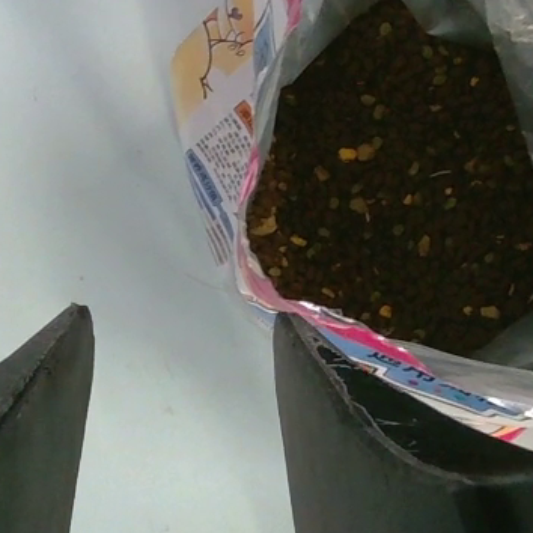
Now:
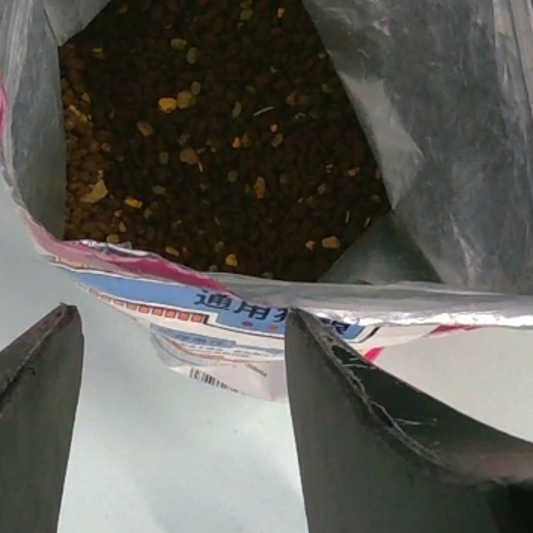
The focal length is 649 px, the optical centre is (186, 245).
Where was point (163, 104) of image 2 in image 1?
[343, 154]
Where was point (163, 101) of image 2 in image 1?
[343, 151]
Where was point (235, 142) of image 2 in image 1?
[407, 199]
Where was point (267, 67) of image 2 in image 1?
[451, 132]
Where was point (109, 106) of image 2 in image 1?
[292, 148]
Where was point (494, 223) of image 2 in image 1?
out of view
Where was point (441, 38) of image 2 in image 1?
out of view
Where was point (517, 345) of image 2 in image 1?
out of view
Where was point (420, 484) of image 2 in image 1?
on the gripper
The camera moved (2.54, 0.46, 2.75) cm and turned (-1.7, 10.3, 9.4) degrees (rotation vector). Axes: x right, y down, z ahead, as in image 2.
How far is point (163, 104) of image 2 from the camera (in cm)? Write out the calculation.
In image 1: (343, 154)
Lens distortion: small
Without the rotation = (343, 154) rotated by (1.7, -10.3, -9.4) degrees = (206, 122)
Shift in x = 206 - 163 = 43 px
Pixels from centre = 206 - 186 = 20 px
Depth = (focal length * move right - pixels from centre * move ahead) / shift = (649 * 2.54 - 20 * 2.75) / 43 = (1648.46 - 55) / 43 = 1593.46 / 43 = 37.1 cm
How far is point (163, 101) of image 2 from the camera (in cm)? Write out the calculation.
In image 1: (343, 151)
Lens distortion: small
Without the rotation = (343, 151) rotated by (1.7, -10.3, -9.4) degrees = (206, 119)
Shift in x = 206 - 163 = 43 px
Pixels from centre = 206 - 186 = 20 px
Depth = (focal length * move right - pixels from centre * move ahead) / shift = (649 * 2.54 - 20 * 2.75) / 43 = (1648.46 - 55) / 43 = 1593.46 / 43 = 37.1 cm
